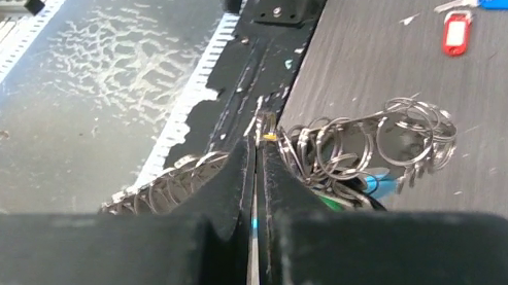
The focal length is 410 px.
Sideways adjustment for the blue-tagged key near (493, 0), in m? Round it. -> right by 0.24m
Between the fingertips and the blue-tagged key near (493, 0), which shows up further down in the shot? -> the fingertips
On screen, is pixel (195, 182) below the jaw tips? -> yes
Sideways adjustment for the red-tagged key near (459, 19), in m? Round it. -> right by 0.20m
